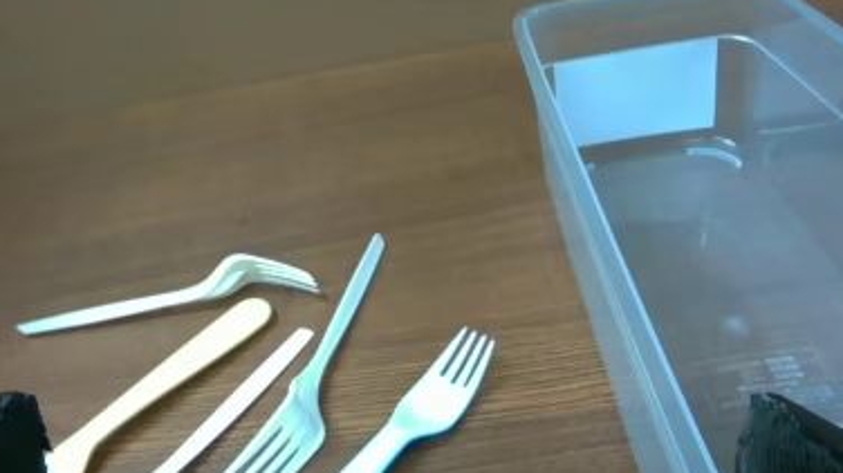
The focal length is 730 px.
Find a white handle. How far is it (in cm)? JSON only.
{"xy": [238, 326], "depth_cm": 36.5}
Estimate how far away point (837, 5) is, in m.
0.552
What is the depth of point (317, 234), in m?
0.424
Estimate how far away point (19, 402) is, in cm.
9.0
